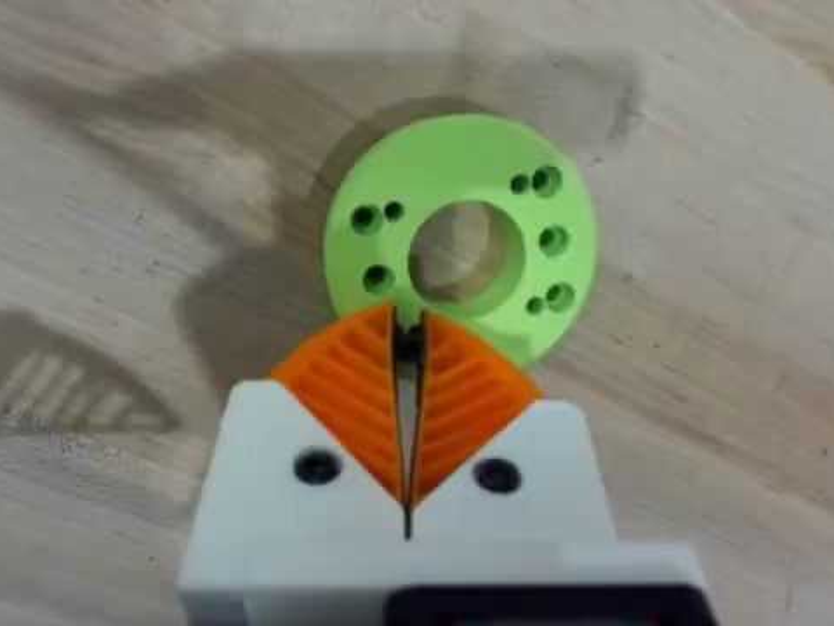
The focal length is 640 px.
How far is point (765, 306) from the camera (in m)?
0.243
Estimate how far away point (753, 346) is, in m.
0.247
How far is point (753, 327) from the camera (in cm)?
24.5
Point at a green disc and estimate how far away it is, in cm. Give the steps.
Position in the image: (449, 159)
Edges: (336, 193), (595, 264)
Size in the image = √((595 − 336)² + (264 − 193)²) = 269 px
Real size ≈ 8.7 cm
Depth = focal length × real size / size in the image = 640 × 8.7 / 269 = 20.7 cm
